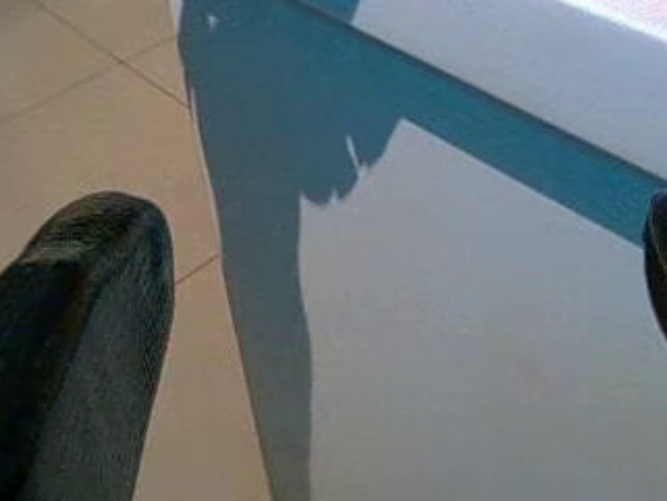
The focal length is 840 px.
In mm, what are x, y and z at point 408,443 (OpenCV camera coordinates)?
(36, 95, 431)

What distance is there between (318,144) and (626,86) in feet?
0.547

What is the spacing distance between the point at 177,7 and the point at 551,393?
23.4 cm

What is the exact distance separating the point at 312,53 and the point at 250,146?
95 mm

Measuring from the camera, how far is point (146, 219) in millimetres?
94

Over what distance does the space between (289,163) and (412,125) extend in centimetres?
9.9

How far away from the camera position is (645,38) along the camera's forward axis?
0.599 feet

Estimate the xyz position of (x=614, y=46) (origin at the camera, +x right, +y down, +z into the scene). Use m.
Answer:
(0.065, -0.047, 0.190)

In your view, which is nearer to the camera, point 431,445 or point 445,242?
point 445,242

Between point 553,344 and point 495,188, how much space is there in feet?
0.199

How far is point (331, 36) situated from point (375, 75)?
2.3 cm

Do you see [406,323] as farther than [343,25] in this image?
Yes

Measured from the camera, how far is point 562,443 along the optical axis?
12.53 inches

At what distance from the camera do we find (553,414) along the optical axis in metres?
0.313

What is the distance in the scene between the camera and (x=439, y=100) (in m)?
0.262

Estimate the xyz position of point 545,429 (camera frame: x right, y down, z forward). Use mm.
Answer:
(79, 66, 323)

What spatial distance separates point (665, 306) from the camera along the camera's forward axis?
99 mm

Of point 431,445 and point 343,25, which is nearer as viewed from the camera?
point 343,25

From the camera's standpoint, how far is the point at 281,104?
348mm

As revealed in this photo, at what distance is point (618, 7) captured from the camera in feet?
0.613

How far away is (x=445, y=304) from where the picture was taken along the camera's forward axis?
33.0 centimetres
